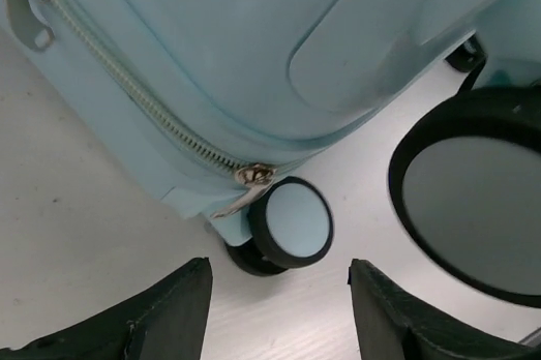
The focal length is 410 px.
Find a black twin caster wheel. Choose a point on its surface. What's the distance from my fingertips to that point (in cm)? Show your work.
Where the fingertips would meet: pixel (280, 267), depth ≈ 14.9 cm
Black twin caster wheel: pixel (290, 221), depth ≈ 23.9 cm
Ahead = object depth - fingertip depth = 23.9 - 14.9 = 9.0 cm
Right of the fingertips ≈ 0.2 cm
Down from the fingertips ≈ -1.7 cm
Total distance = √(ahead² + right² + down²) = √(9.0² + 0.2² + (-1.7)²) = 9.2 cm
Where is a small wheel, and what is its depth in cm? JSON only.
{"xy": [246, 256], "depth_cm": 25.8}
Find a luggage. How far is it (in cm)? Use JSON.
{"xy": [322, 41], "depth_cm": 11.4}
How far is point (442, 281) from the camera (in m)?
0.355
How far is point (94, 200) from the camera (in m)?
0.235
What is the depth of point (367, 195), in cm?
33.3
